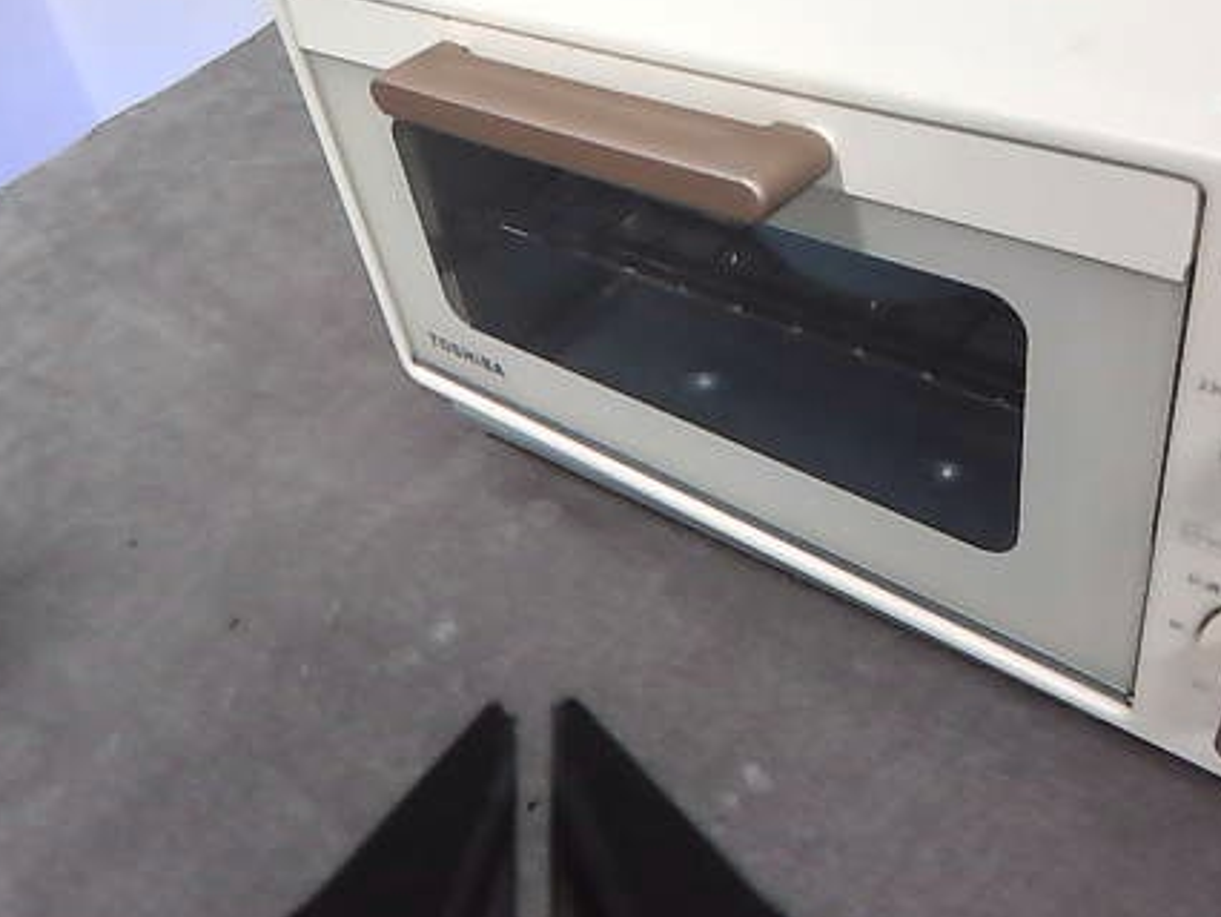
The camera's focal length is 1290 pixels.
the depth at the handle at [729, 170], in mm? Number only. 281
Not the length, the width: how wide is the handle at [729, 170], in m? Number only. 0.021
